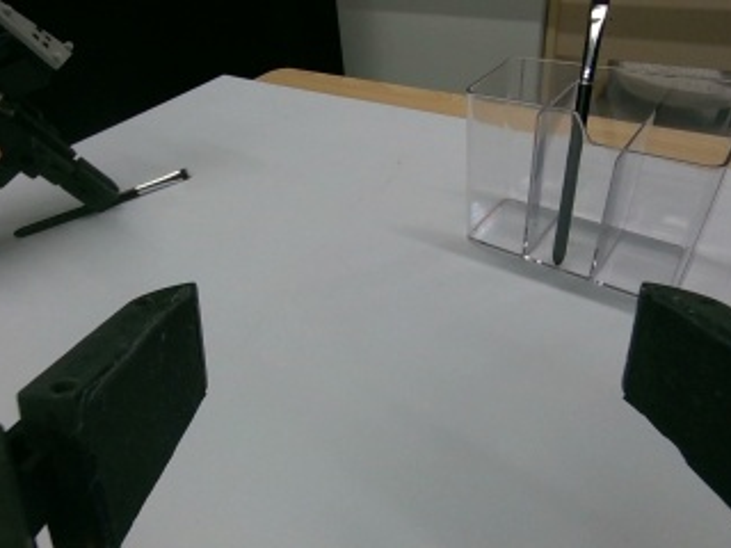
A gripper closing on the organiser needs an opening of about 0.12 meters.
The range from the camera to the organiser is 0.27 meters.
